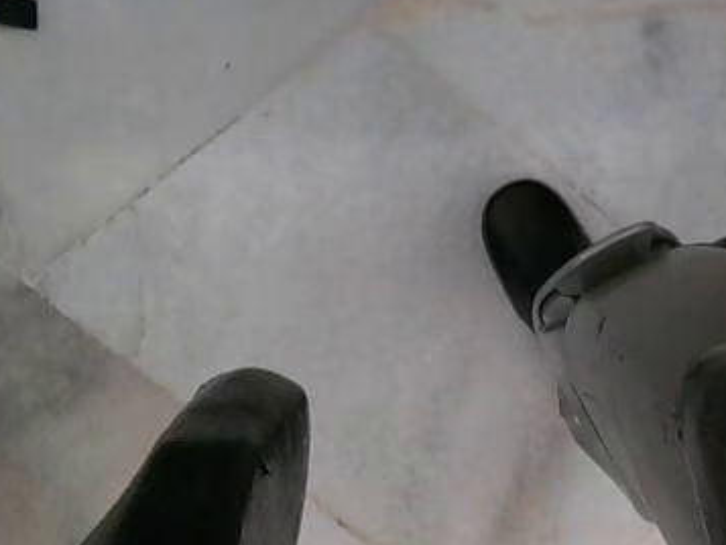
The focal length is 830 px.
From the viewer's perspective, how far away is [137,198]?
649 millimetres

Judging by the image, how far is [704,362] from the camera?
0.100 m

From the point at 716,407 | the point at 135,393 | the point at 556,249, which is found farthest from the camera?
the point at 135,393

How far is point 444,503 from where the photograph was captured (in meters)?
0.650

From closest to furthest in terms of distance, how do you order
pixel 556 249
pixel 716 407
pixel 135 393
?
pixel 716 407, pixel 556 249, pixel 135 393

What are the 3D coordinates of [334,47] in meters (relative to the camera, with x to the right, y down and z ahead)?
(-0.019, -0.161, 0.624)

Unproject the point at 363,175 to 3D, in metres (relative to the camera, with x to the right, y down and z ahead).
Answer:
(0.001, -0.070, 0.632)

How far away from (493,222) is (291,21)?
0.675 feet

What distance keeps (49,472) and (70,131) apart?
10.66 inches

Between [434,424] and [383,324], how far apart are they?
88mm

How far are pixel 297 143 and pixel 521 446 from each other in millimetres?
289

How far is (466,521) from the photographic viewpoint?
2.129 feet

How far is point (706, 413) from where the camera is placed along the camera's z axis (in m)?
0.092

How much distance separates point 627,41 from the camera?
23.82 inches

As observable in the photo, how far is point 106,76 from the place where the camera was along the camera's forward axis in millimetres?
641

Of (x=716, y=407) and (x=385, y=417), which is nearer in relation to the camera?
(x=716, y=407)

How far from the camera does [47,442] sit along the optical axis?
26.73 inches

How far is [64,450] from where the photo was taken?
678mm

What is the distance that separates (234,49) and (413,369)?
27.1 cm

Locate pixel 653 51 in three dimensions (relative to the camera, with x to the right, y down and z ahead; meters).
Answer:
(0.213, -0.160, 0.604)

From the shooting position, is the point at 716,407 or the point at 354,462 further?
the point at 354,462

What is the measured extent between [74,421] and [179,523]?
2.142 ft
